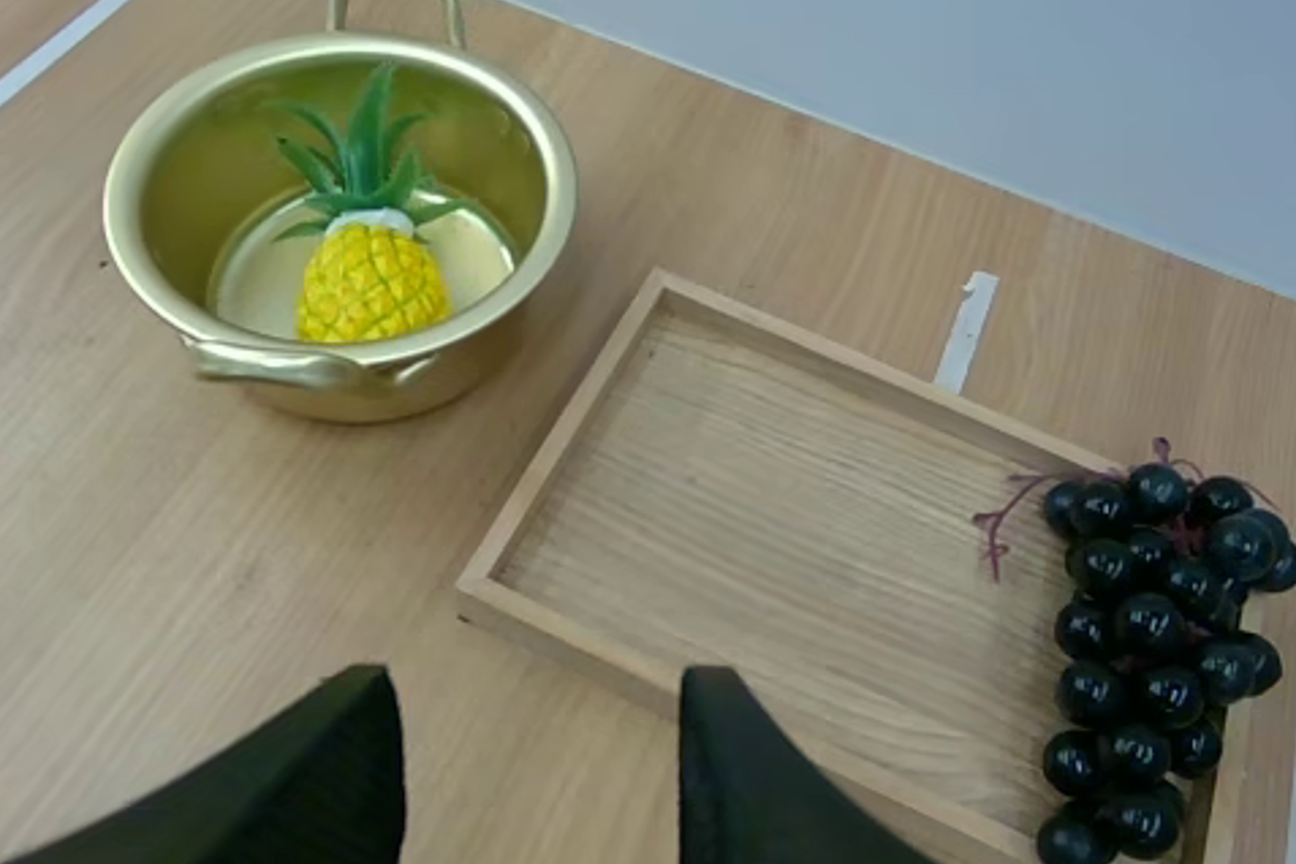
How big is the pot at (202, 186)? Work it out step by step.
Actual size ≈ 15.9 cm
Edge pixels: (231, 55), (477, 380)
Apparent size = √((477 − 231)² + (380 − 55)²) = 408 px
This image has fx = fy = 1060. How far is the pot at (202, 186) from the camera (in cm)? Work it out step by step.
Distance = focal length × actual size ÷ apparent size = 1060 × 15.9 ÷ 408 = 41.3 cm
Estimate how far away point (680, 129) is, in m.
0.514
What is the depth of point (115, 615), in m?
0.360
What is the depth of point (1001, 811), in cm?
34.5
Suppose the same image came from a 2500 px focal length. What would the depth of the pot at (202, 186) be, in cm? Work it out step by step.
Distance = focal length × actual size ÷ apparent size = 2500 × 15.9 ÷ 408 = 97.4 cm
